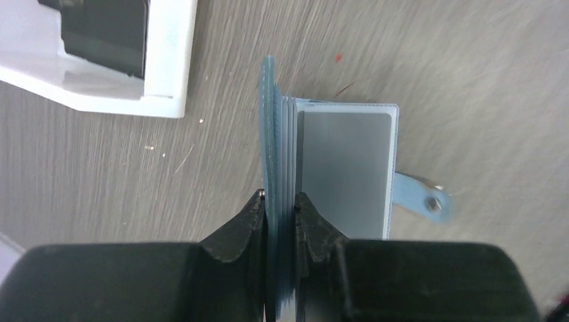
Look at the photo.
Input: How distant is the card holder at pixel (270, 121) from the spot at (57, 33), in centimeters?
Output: 26.5 centimetres.
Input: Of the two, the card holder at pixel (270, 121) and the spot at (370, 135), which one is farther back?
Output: The spot at (370, 135).
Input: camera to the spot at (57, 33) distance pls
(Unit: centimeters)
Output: 26.1 centimetres.
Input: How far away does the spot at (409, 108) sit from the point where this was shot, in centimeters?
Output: 18.9 centimetres.
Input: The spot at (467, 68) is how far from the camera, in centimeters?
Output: 17.3 centimetres.
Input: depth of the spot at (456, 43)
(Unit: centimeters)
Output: 17.2 centimetres.
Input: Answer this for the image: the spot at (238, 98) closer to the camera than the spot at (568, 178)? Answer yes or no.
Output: No.
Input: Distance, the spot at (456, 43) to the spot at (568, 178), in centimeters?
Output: 10.3 centimetres.
